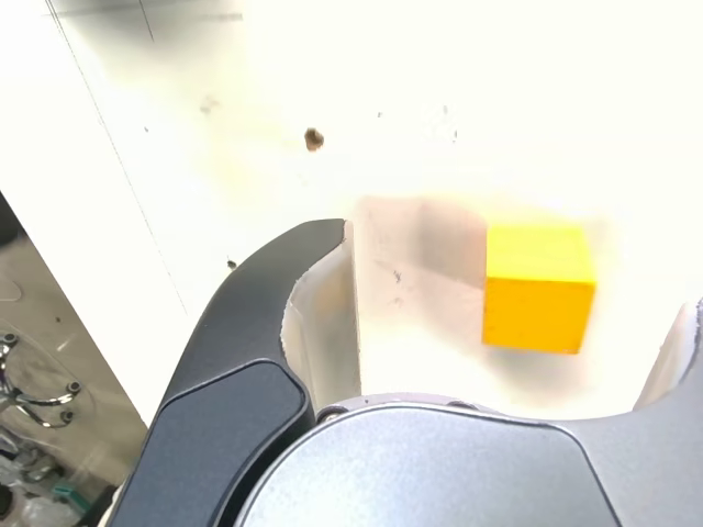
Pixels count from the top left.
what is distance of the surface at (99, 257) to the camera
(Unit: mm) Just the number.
291
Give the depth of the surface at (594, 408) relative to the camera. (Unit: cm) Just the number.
25.0
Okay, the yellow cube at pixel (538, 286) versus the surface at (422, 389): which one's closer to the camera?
yellow cube at pixel (538, 286)
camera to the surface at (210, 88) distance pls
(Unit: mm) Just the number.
199
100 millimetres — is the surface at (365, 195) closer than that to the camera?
No.
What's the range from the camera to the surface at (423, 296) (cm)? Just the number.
23.6
